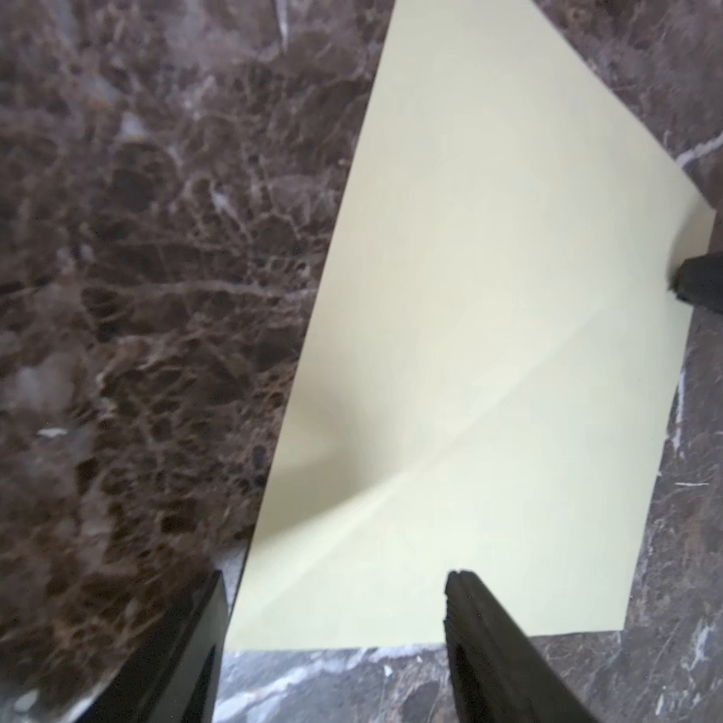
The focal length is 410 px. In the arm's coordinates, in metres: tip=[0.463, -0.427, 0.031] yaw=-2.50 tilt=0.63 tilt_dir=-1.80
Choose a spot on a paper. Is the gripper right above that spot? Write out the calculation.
Paper: pixel (476, 425)
Going straight down, the gripper lands at: (303, 556)
Offset right in the picture: about 0.064 m
Offset up in the picture: about 0.027 m
Picture right, in the arm's axes = (cos(yaw), sin(yaw)) = (cos(-2.50), sin(-2.50)) = (-0.801, -0.598)
Picture up, in the arm's axes = (-sin(yaw), cos(yaw)) = (0.598, -0.801)
Move = offset right * picture right + offset up * picture up = 0.064 * (-0.801, -0.598) + 0.027 * (0.598, -0.801) = (-0.035, -0.060) m
Goal = tip + move = (0.463, -0.427) + (-0.035, -0.060) = (0.428, -0.487) m
Length of the move = sqrt((-0.035)^2 + (-0.060)^2) = 0.069 m
Lined up (within 0.02 m)? 0.069 >= 0.02, so no
